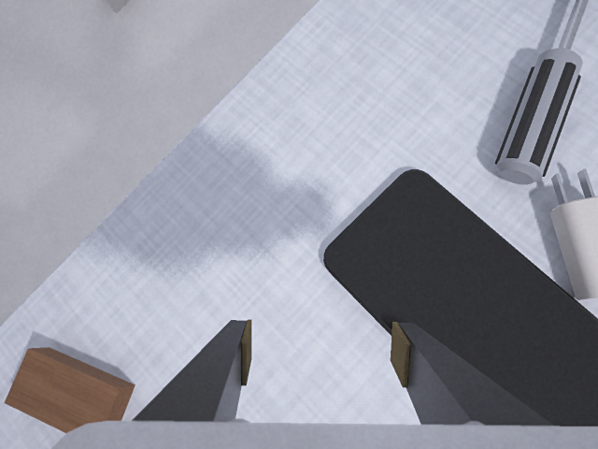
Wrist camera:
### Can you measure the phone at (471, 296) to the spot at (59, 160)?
The actual distance between the phone at (471, 296) and the spot at (59, 160) is close to 1504 mm.

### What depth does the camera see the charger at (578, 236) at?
From the lens, the charger at (578, 236) is about 202 mm away.

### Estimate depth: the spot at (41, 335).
The spot at (41, 335) appears at a camera distance of 258 mm.

